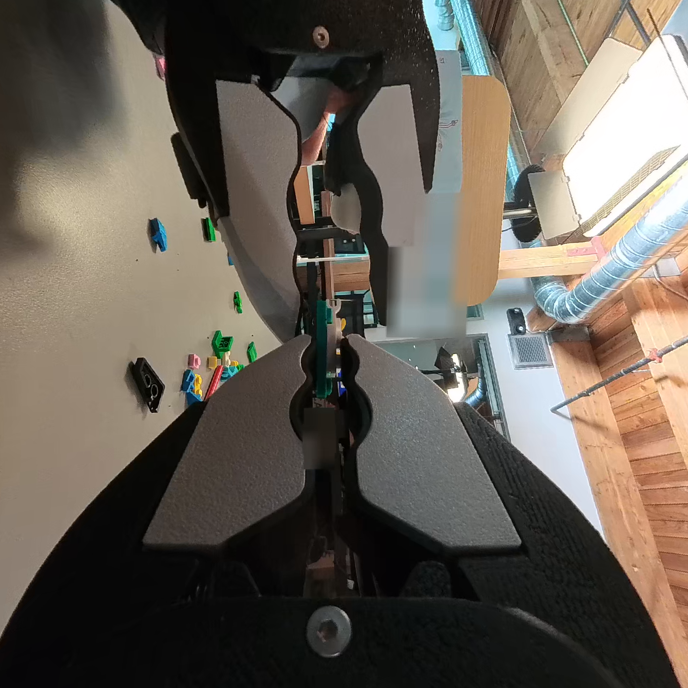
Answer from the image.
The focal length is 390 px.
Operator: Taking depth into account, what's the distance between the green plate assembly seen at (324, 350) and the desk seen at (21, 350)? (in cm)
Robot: 9.3 cm
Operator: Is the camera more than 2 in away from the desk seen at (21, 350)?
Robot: Yes
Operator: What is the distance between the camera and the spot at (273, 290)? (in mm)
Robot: 144 mm
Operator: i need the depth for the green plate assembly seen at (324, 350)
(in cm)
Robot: 13.1 cm
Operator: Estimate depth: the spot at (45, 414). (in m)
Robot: 0.121 m
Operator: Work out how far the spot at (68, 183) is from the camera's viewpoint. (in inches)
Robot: 5.6 in
